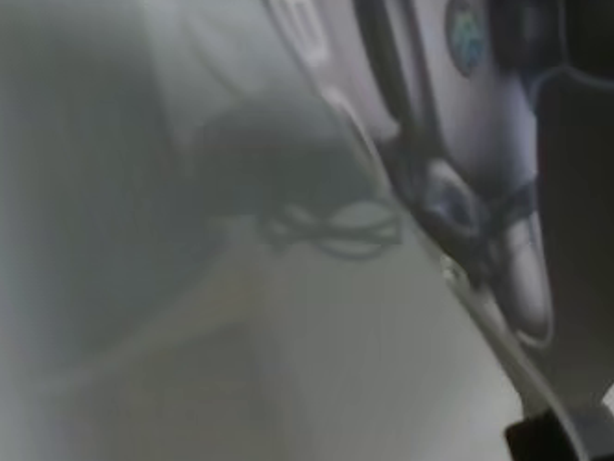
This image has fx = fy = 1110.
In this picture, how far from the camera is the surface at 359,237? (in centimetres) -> 32.6 cm
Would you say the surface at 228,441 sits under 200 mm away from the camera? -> No
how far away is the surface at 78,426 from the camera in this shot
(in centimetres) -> 21.9 cm
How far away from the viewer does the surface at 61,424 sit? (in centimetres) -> 21.6 cm
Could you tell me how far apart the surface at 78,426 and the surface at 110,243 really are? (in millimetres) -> 38 mm
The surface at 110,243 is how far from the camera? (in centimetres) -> 22.9 cm
